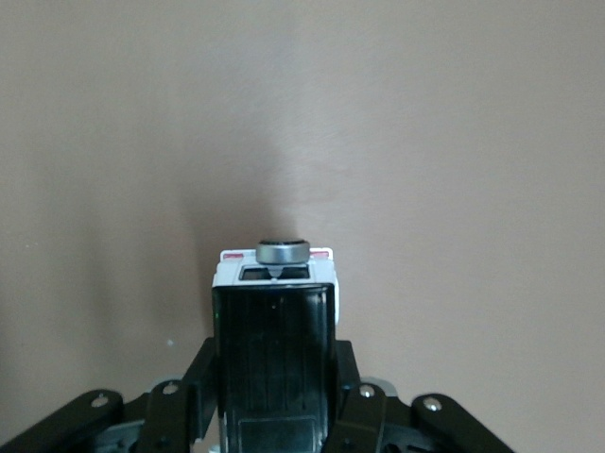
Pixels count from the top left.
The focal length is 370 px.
Weighing the point at (x=250, y=75) against the jeep near (x=273, y=274) for camera distance, the nearer is the jeep near (x=273, y=274).
Measured from the camera, the point at (x=443, y=332) sits behind the point at (x=265, y=285) by 4.1 in.
The distance between the camera and the point at (x=166, y=334) comes out to 8.4 in.
The distance between the camera and the point at (x=403, y=282) comes out to 9.0 in.
The distance between the lens and the point at (x=24, y=414) is 8.2 in.
The point at (x=227, y=75) is at a depth of 8.1 in.
